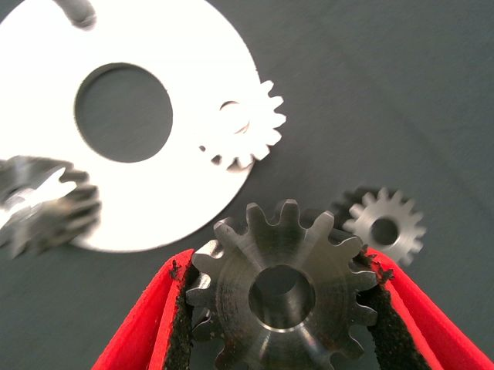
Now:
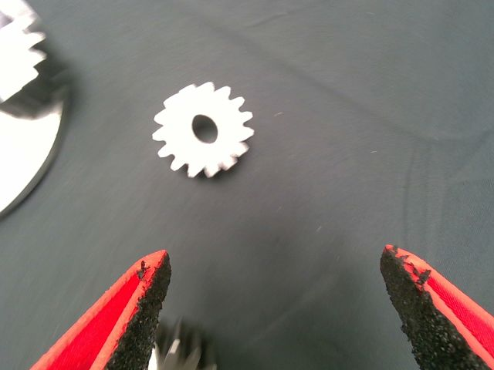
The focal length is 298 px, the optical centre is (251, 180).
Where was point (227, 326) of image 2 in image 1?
out of view
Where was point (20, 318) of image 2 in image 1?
hidden
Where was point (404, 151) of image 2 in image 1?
out of view
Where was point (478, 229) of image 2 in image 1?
out of view
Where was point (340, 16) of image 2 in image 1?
out of view
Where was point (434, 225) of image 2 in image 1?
out of view
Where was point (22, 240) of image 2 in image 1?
hidden
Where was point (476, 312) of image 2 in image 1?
on the gripper
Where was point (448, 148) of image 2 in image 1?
out of view
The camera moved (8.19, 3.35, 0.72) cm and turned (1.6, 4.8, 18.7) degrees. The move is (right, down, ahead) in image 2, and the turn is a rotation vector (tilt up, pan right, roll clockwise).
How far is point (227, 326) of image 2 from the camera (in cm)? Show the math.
In image 1: out of view, so can't triangulate
Estimated depth ≈ 16.4 cm
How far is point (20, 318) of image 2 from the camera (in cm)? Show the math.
In image 1: hidden, so can't triangulate
Estimated depth ≈ 14.9 cm
